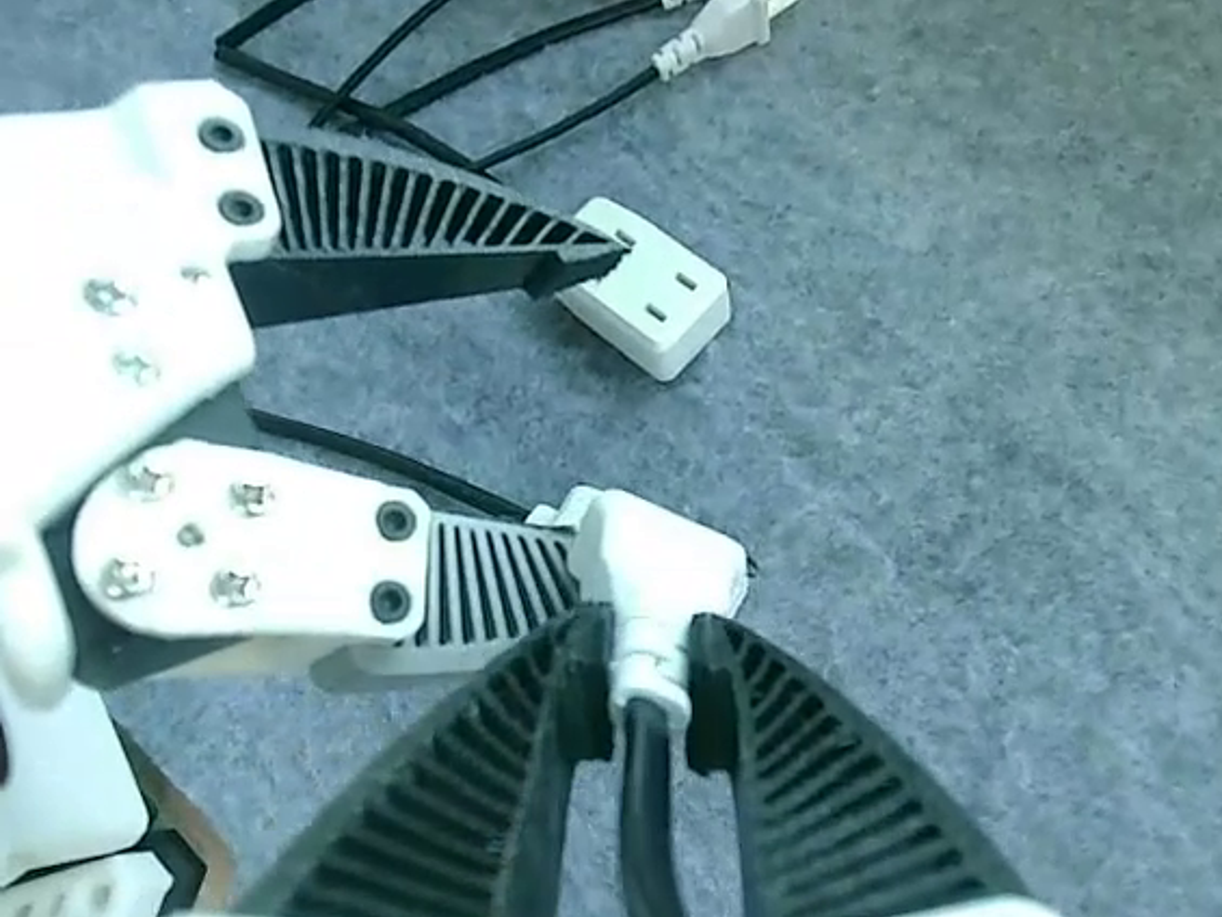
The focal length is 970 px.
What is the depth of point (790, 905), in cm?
8.2
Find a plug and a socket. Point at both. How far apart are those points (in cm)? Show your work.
Plug: at (652, 561), depth ≈ 13.1 cm
Socket: at (643, 308), depth ≈ 24.7 cm
Gap across the image ≈ 5.2 cm
Depth gap = 24.7 - 13.1 = 11.6 cm
Total distance = √(gap across the image² + depth gap²) = √(5.2² + 11.6²) = 12.7 cm
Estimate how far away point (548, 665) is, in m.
0.113
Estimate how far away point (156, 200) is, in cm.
11.5
